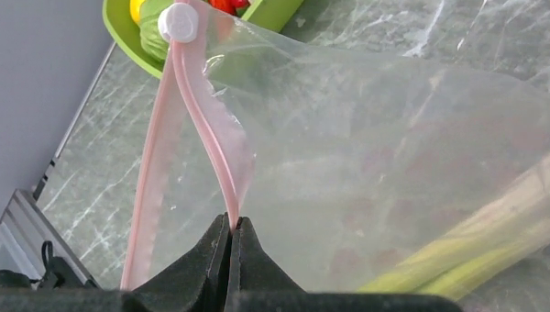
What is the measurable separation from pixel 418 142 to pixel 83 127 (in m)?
0.529

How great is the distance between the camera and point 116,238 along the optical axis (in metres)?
0.541

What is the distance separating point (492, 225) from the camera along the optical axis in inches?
12.83

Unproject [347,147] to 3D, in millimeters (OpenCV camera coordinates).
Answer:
(73, -8, 410)

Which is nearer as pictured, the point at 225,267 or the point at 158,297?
the point at 158,297

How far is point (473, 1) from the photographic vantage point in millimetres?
393

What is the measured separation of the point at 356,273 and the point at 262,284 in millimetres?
311

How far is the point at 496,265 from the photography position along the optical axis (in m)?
0.319

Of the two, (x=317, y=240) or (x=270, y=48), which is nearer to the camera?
(x=317, y=240)

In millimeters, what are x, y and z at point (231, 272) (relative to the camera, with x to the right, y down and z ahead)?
(-10, 27, 92)

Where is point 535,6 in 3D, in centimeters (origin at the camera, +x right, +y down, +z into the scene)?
(22.7, -12.9, 36.6)

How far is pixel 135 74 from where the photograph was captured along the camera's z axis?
0.616m

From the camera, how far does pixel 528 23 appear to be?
365 mm

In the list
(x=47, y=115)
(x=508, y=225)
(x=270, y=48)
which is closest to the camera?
(x=508, y=225)

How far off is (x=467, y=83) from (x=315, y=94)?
14.8cm

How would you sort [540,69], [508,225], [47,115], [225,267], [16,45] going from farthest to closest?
1. [47,115]
2. [16,45]
3. [540,69]
4. [508,225]
5. [225,267]

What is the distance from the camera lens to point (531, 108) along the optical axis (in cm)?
34.5

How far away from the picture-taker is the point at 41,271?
59.6cm

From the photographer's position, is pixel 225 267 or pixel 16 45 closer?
pixel 225 267

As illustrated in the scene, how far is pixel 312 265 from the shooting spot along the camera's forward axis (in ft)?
1.294

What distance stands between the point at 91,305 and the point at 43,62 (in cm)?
73.6

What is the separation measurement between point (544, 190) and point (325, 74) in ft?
0.756

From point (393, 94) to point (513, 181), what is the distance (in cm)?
13.2
